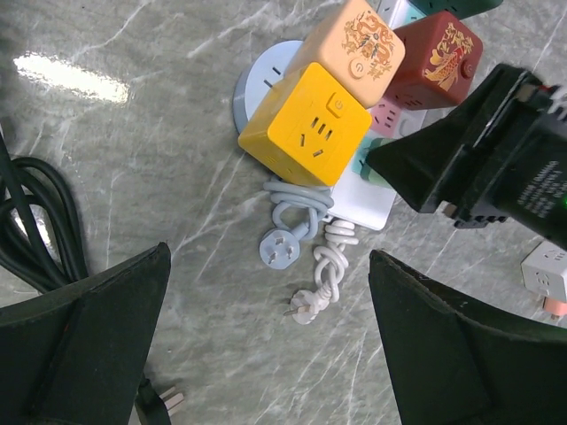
Switching this landscape shot to portrait by rotating it 90 degrees to the right, is the red cube located at x=434, y=75 below or above the yellow plug located at x=306, y=130?
below
Is the red cube located at x=434, y=75 closer to the image's left edge than to its right edge?
no
